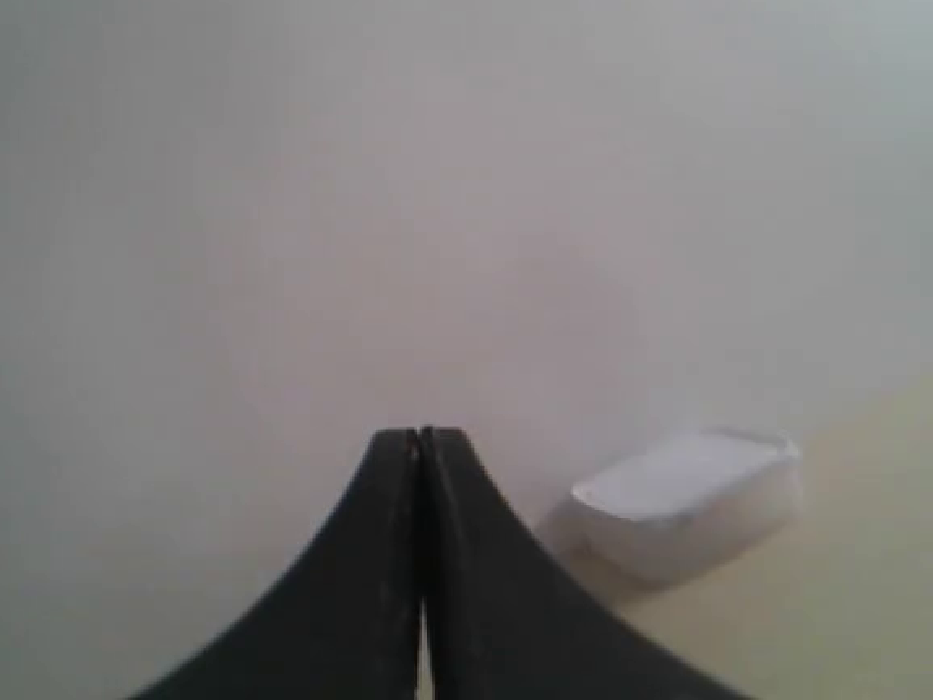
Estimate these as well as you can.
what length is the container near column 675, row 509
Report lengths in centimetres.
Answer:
19.9
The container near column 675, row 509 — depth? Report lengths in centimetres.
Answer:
66.6
